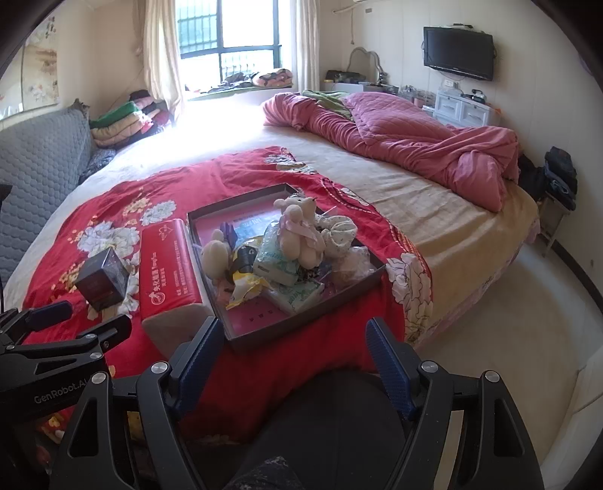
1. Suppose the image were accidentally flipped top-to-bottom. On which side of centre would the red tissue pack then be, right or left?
left
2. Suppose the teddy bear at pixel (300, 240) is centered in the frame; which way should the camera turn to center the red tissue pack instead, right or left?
left
